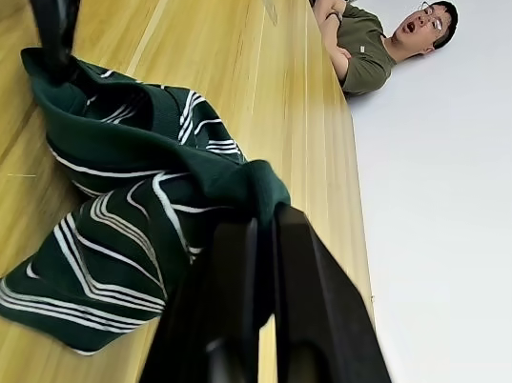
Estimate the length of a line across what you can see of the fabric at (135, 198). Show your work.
Physical size ~ 15.4 cm
Endpoints: (95, 351), (166, 86)
Size in pixels = sqrt((166 - 95)**2 + (351 - 86)**2) = 274 px
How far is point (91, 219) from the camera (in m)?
0.128
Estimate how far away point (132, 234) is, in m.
0.121
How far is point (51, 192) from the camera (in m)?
0.167
